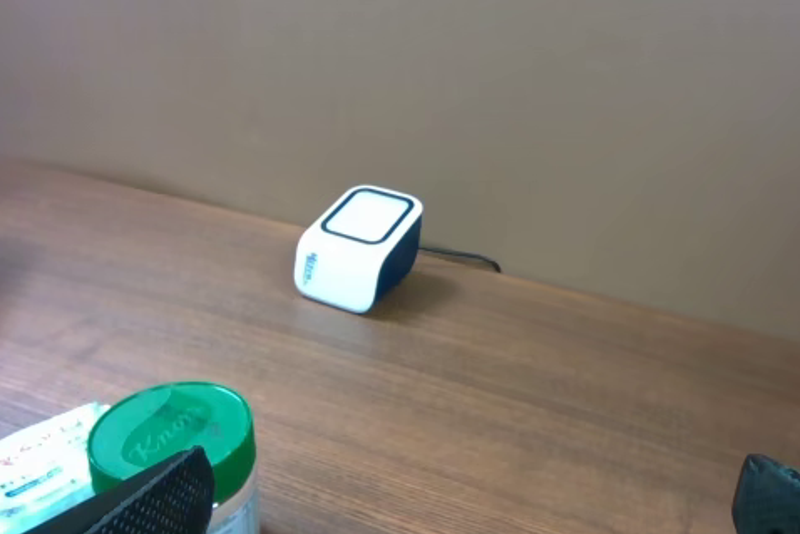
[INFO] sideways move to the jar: 14 cm left.
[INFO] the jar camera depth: 25 cm.
